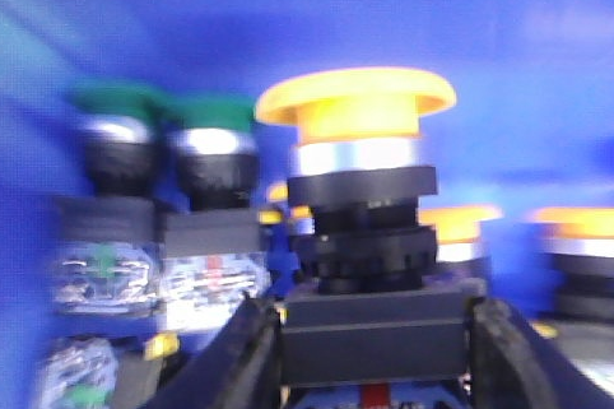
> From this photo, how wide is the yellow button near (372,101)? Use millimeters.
12mm
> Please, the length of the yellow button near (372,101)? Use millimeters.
40mm
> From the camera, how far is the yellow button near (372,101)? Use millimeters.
116mm
